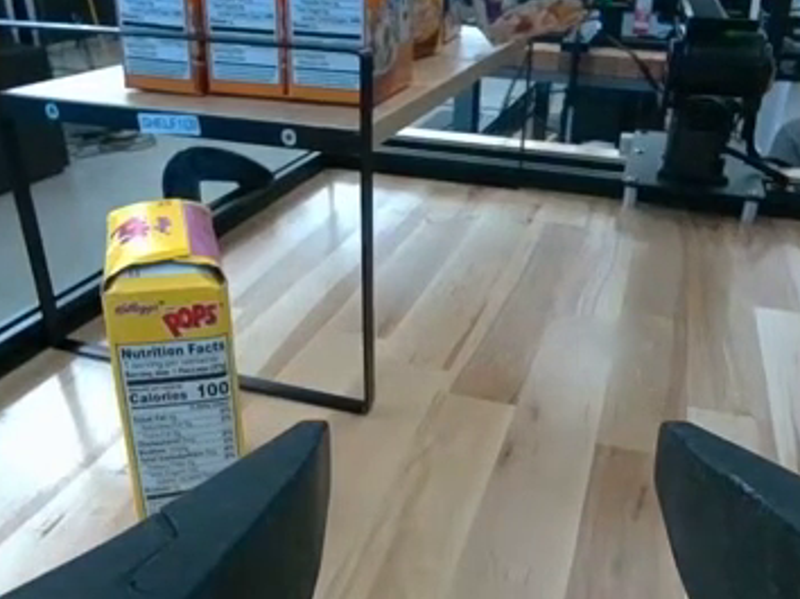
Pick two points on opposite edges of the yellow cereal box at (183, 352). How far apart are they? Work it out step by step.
Actual span: about 3.9 cm
Endpoints: (114, 364), (232, 344)
Apparent span = sqrt((232 - 114)^2 + (364 - 344)^2) = 120 px
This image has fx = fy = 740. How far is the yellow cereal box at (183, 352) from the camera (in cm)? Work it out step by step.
Distance = focal length * actual span / apparent span = 740 * 3.9 / 120 = 24.1 cm
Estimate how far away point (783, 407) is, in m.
0.401
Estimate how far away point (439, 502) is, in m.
0.328
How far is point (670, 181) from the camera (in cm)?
68.1
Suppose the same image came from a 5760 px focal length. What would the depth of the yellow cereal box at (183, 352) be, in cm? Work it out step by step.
Distance = focal length * actual span / apparent span = 5760 * 3.9 / 120 = 187.2 cm
